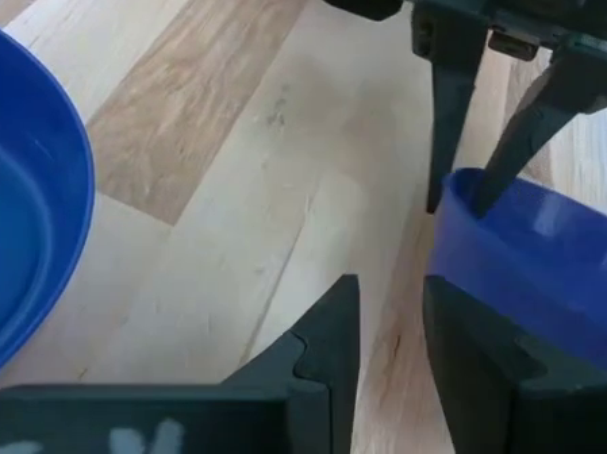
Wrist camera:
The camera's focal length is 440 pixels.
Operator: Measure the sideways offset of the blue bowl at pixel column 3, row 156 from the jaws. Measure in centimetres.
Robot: 12.1 cm to the left
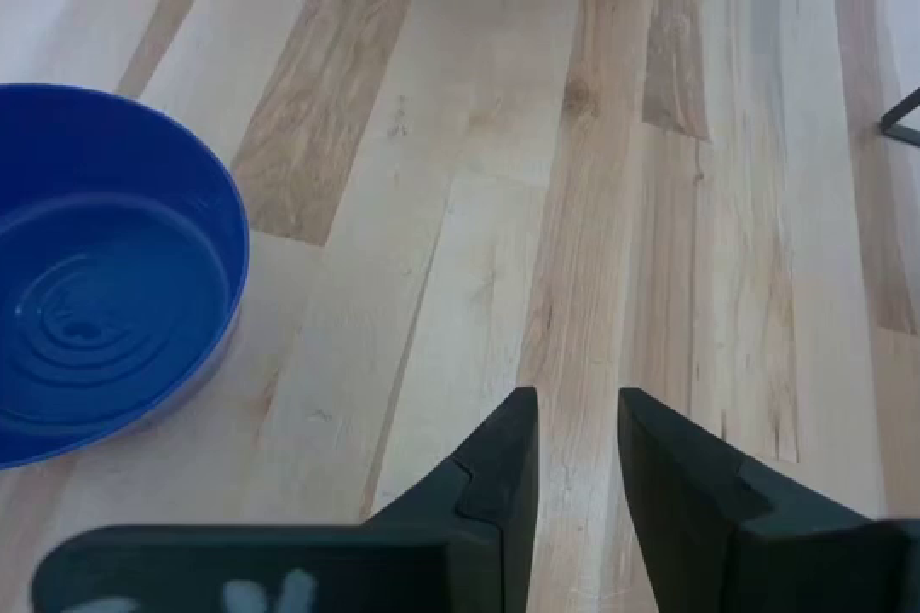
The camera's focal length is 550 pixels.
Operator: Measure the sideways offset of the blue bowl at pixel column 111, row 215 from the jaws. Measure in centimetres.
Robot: 16.4 cm to the left
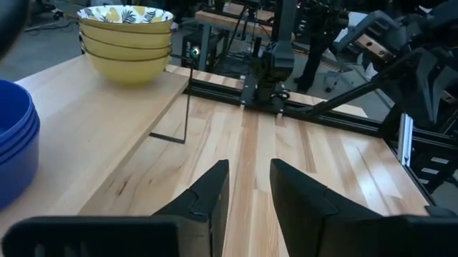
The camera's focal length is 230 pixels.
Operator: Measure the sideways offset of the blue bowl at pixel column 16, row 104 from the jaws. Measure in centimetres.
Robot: 21.0 cm to the left
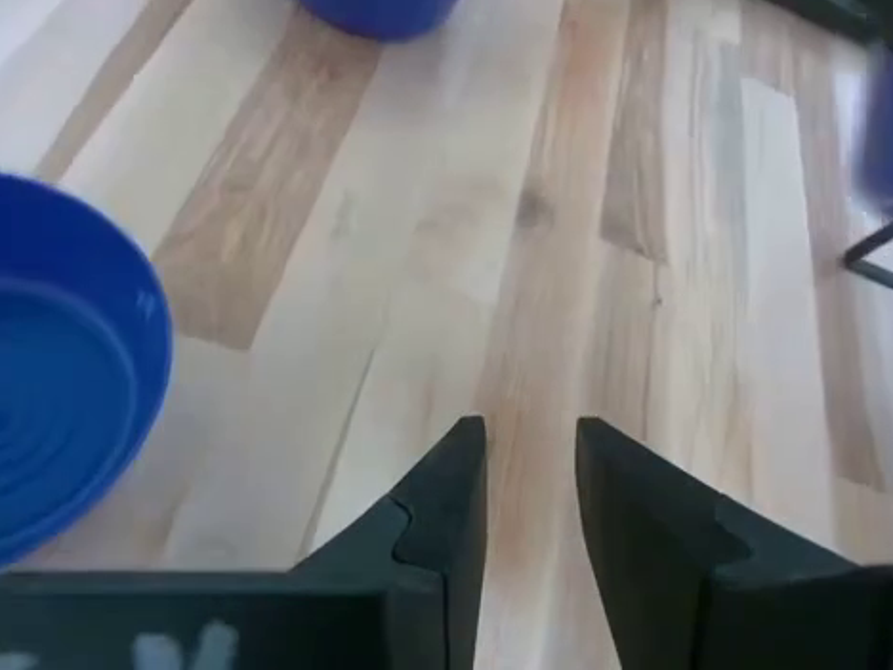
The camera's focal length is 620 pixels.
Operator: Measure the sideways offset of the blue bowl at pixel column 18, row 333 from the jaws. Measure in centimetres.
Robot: 15.9 cm to the left
